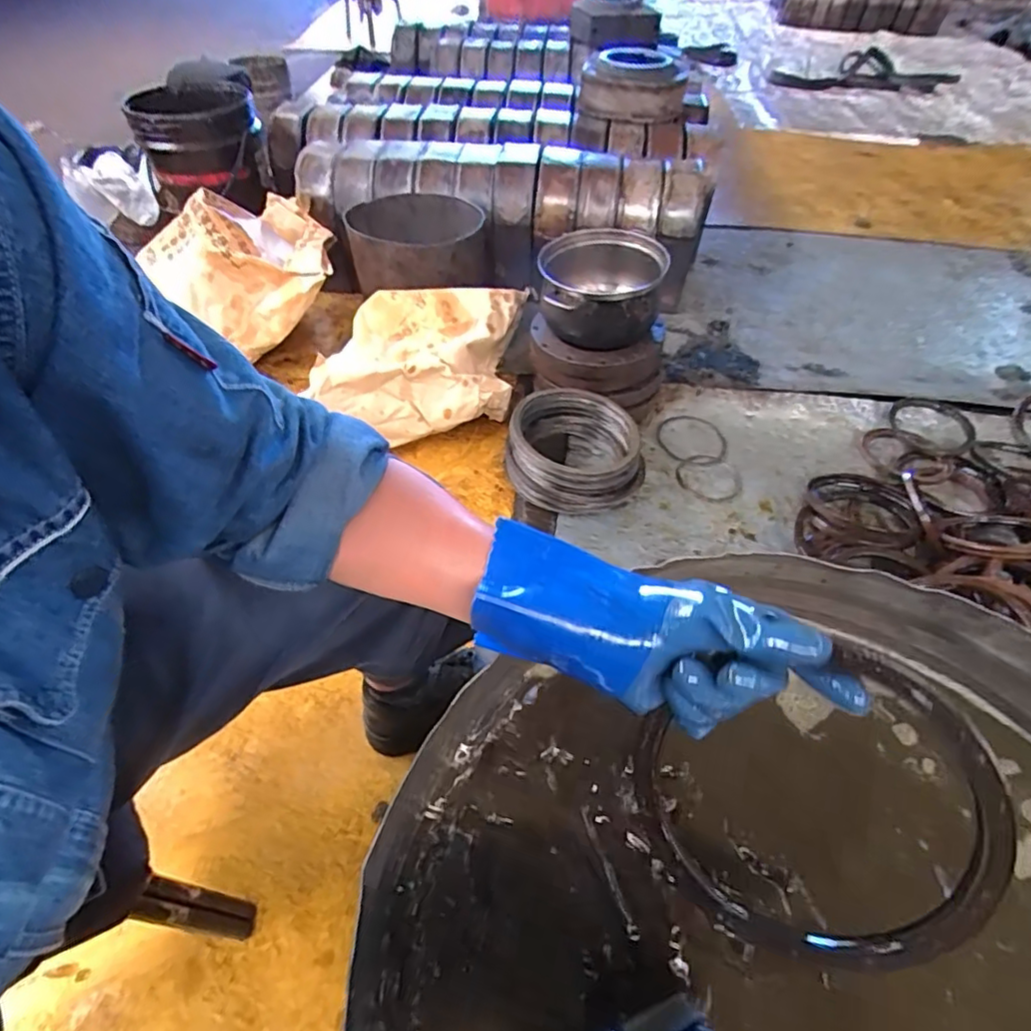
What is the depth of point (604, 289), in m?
1.02
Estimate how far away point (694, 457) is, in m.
1.12
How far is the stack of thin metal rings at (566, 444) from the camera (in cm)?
100.4
